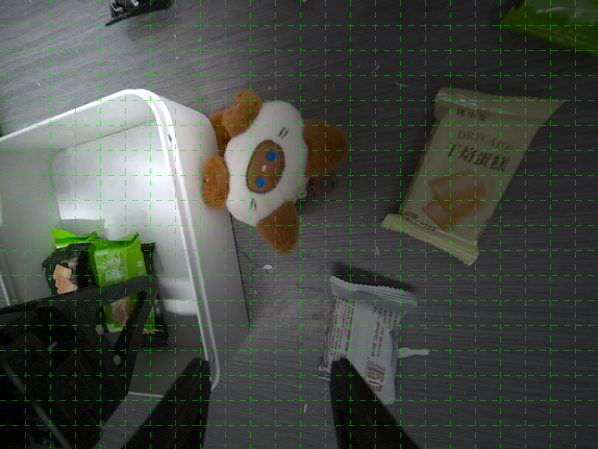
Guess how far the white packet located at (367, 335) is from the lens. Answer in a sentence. From the viewpoint of this photo, the white packet located at (367, 335) is 17.3 centimeters away.
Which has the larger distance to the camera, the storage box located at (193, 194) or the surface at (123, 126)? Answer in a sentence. Out of the storage box located at (193, 194) and the surface at (123, 126), the one further from the camera is the surface at (123, 126).
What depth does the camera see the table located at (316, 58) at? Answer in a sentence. Looking through the camera, the table located at (316, 58) is about 16.7 centimeters away.
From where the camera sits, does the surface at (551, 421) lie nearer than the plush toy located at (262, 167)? Nope
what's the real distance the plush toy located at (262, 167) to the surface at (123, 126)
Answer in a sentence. The segment joining the plush toy located at (262, 167) and the surface at (123, 126) has a length of 13.1 centimeters.
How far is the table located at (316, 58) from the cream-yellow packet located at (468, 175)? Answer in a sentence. The vector from the table located at (316, 58) to the cream-yellow packet located at (468, 175) has a length of 11.3 centimeters.
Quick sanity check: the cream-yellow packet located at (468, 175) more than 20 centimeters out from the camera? Nope
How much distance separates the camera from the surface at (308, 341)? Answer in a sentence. Seen from the camera, the surface at (308, 341) lies at a depth of 20.1 centimeters.
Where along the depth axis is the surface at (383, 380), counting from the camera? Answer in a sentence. The distance from the camera to the surface at (383, 380) is 17.6 centimeters.
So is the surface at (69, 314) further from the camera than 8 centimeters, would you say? Yep
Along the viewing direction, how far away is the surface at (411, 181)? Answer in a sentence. Along the camera's viewing axis, the surface at (411, 181) is 16.1 centimeters out.
